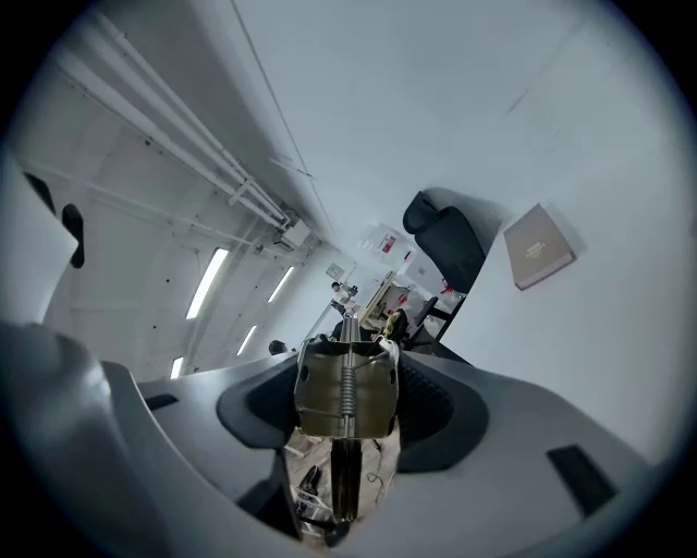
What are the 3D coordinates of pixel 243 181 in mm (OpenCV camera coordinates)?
(-1271, -1131, 1614)

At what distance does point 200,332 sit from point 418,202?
5154 mm

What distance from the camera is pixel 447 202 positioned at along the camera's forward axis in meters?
0.796

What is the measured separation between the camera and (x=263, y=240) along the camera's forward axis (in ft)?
12.019

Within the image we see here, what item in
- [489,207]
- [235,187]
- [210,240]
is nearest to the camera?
[489,207]

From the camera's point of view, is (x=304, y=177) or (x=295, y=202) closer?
(x=304, y=177)

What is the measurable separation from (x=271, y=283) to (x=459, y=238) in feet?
17.389

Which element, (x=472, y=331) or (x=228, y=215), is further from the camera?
(x=228, y=215)

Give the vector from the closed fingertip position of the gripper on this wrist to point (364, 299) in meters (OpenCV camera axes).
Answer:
(0.284, 0.385, 2.950)

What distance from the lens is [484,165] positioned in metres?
0.460

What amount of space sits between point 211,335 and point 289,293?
8.870ft

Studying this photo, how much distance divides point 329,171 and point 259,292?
15.744ft

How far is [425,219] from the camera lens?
0.914m

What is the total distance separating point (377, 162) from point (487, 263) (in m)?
0.809

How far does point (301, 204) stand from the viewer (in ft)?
10.084

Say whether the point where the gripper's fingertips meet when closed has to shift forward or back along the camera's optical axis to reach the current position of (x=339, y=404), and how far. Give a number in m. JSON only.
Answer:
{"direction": "back", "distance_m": 0.030}

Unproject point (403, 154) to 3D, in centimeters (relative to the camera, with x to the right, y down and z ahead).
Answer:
(27.0, -60.9, 69.4)

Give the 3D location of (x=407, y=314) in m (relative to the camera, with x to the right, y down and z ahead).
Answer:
(0.851, 0.564, 2.295)

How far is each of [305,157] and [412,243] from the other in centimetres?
131.6

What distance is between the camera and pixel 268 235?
3.727 m

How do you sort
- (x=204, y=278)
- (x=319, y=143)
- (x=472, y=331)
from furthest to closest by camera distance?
1. (x=204, y=278)
2. (x=319, y=143)
3. (x=472, y=331)

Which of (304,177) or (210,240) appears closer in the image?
(304,177)

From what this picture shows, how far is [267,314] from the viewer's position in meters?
5.391

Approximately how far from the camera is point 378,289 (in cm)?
302.3

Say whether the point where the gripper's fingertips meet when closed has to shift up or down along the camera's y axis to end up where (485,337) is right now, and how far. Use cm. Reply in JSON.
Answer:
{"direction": "down", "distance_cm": 15.1}

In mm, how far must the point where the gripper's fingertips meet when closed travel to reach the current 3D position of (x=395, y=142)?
914

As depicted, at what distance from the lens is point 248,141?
4.930ft
